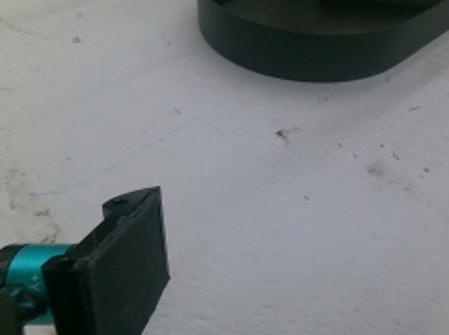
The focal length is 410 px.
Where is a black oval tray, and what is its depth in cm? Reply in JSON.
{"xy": [302, 36], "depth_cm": 21.8}
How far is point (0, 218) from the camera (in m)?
0.17
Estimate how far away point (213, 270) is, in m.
0.16
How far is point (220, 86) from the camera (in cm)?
23.4
